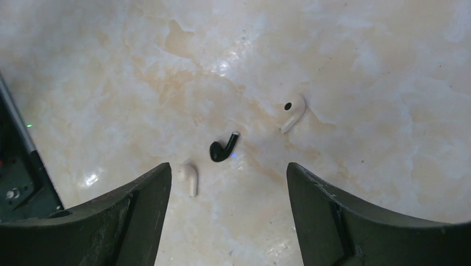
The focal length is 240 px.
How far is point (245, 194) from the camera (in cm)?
21.1
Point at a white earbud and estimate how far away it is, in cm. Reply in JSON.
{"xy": [295, 106], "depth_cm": 17.7}
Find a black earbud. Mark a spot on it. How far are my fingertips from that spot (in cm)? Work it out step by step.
Where the fingertips would meet: at (229, 167), depth ≈ 14.9 cm
Black earbud: at (220, 153), depth ≈ 20.7 cm
Ahead = object depth - fingertip depth = 20.7 - 14.9 = 5.8 cm
Right of the fingertips ≈ -0.9 cm
Down from the fingertips ≈ -0.4 cm
Straight-line distance = √(ahead² + right² + down²) = √(5.8² + (-0.9)² + (-0.4)²) = 5.9 cm
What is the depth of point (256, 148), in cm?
20.5
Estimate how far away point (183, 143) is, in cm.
23.0
